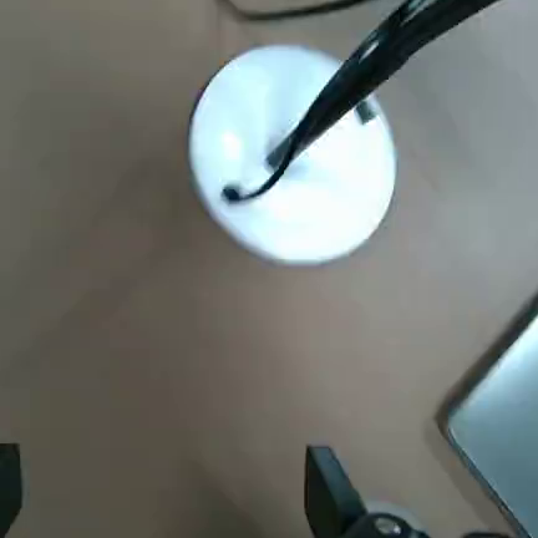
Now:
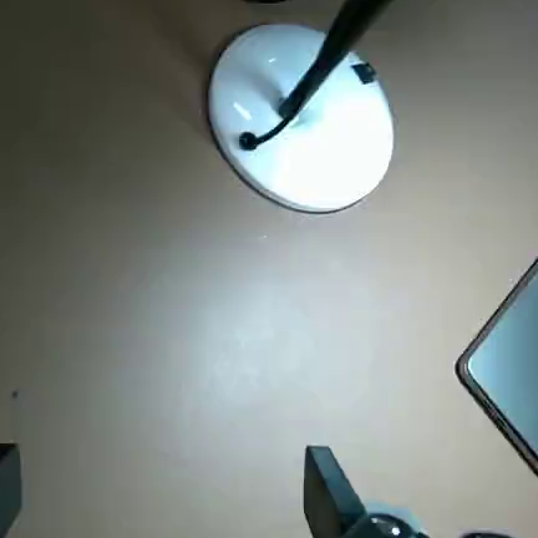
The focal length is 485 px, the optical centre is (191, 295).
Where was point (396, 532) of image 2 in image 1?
on the gripper
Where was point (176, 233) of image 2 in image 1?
[149, 303]
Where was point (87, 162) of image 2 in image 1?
[53, 228]
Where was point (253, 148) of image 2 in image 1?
[237, 205]
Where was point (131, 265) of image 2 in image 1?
[99, 342]
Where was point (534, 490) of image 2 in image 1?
out of view
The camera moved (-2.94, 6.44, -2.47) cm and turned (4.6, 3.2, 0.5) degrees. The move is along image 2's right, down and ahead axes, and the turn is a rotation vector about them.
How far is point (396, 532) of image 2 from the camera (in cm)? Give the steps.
Match in image 1: it moves with the camera, so can't triangulate
Depth ≈ 9.3 cm
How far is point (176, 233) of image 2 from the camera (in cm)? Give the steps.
Match in image 1: (149, 303)
Lens distortion: small
Without the rotation = (149, 303) rotated by (-4.6, -3.2, -0.5) degrees = (122, 343)
Shift in y = 343 - 233 = 110 px
Pixels from centre = 343 - 295 = 48 px
Depth = (focal length · move down - pixels from centre · move ahead) / shift = (485 · 6.44 - 48 · (-2.47)) / 110 = (3123.4 - (-118.56)) / 110 = 3241.96 / 110 = 29.5 cm
